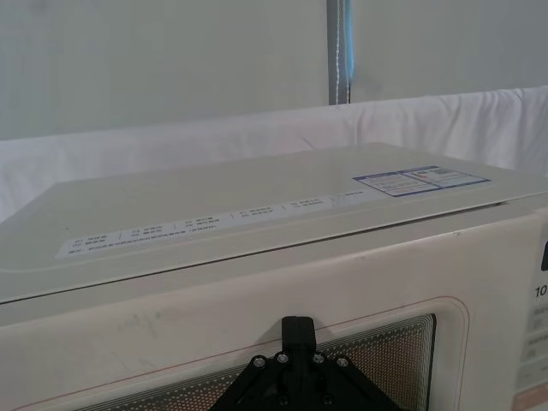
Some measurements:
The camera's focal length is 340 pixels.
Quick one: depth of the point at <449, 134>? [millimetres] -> 607
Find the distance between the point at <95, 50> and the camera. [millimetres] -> 640
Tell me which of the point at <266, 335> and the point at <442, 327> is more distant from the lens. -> point at <442, 327>
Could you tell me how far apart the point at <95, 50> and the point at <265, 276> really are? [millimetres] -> 666
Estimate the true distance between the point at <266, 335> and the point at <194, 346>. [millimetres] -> 37
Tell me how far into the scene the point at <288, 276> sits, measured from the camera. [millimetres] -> 174
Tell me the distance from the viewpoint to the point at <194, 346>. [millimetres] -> 170
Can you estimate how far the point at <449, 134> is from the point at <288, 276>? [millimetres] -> 554
